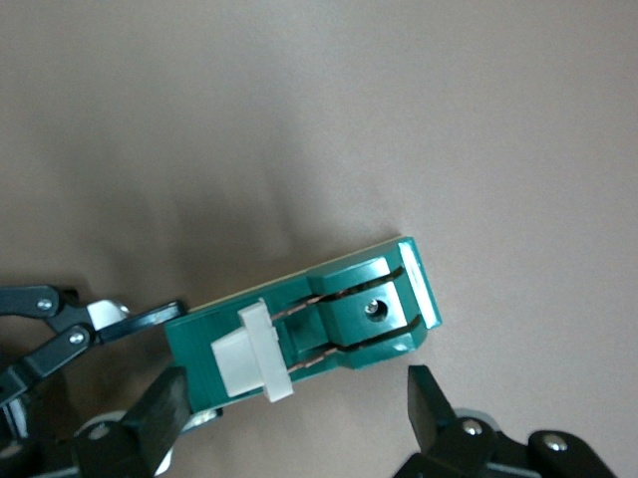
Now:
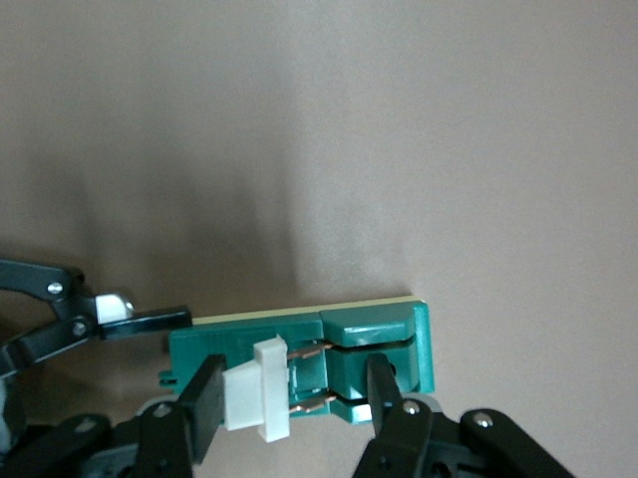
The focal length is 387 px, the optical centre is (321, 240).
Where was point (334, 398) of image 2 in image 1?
[335, 350]
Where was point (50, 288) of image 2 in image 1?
[39, 305]
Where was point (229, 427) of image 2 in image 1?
[230, 394]
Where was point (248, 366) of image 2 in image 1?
[235, 333]
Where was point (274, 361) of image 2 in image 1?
[258, 323]
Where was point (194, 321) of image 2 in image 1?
[191, 308]
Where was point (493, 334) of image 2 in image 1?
[496, 254]
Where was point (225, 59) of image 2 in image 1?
[158, 52]
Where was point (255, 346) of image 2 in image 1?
[239, 312]
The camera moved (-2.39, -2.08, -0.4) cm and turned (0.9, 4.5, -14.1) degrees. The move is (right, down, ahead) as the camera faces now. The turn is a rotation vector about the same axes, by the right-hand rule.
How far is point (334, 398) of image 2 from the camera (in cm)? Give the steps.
Same point in image 1: (335, 350)
Lens distortion: small
Corrected for the turn = (335, 350) rotated by (-0.9, -4.5, 14.1) degrees = (277, 353)
Parallax in x = 277 - 334 = -57 px
Pixels from centre = 277 - 321 = -44 px
Depth = (focal length * move right - pixels from centre * move ahead) / parallax = (387 * (-2.39) - (-44) * (-0.4)) / (-57) = (-924.93 - 17.6) / (-57) = -942.53 / (-57) = 16.5 cm
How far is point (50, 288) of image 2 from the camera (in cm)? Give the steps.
Same point in image 1: (39, 305)
Lens distortion: small
Corrected for the turn = (39, 305) rotated by (-0.9, -4.5, 14.1) degrees = (-20, 236)
Parallax in x = -20 - 50 = -70 px
Pixels from centre = -20 - 321 = -341 px
Depth = (focal length * move right - pixels from centre * move ahead) / parallax = (387 * (-2.39) - (-341) * (-0.4)) / (-70) = (-924.93 - 136.4) / (-70) = -1061.33 / (-70) = 15.2 cm
